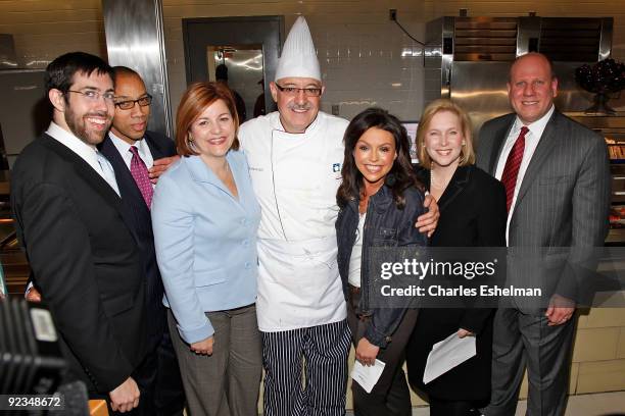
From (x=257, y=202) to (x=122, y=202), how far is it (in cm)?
50

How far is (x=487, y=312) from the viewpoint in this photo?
68.7 inches

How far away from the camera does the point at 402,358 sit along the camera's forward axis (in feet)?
5.93

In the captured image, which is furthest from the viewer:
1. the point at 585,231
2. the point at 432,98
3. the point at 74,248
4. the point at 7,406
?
the point at 432,98

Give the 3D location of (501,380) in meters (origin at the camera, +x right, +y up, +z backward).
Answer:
(0.81, -0.74, -2.04)

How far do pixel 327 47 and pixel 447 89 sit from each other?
1.21 meters

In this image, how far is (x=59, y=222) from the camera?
1282 mm

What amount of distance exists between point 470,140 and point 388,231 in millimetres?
495

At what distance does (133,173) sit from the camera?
182cm

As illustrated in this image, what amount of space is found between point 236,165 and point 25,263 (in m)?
1.30

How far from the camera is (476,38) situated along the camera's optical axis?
4.07 m

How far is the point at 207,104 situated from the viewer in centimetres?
162

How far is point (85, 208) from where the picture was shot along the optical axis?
4.48ft

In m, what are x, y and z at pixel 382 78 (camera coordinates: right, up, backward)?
(0.69, 1.28, -4.68)

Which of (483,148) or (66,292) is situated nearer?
(66,292)

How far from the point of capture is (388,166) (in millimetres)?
1698

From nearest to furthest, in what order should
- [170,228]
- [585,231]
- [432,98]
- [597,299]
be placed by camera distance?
1. [170,228]
2. [585,231]
3. [597,299]
4. [432,98]

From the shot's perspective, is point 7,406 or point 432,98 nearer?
point 7,406

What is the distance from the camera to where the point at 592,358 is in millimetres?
2383

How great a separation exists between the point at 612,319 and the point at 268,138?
73.5 inches

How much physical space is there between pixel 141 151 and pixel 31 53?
10.8 feet

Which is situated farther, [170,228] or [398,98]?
[398,98]

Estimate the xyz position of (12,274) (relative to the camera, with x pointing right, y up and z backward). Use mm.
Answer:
(-1467, -327, -2330)
